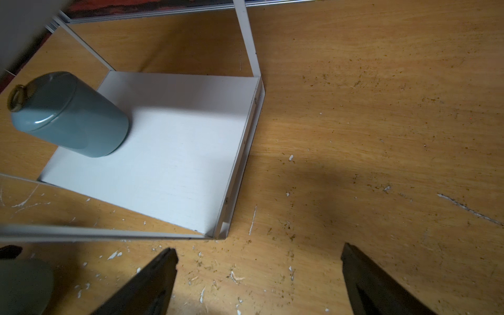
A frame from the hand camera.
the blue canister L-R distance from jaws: left 20.3 centimetres
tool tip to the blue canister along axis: 11.6 centimetres
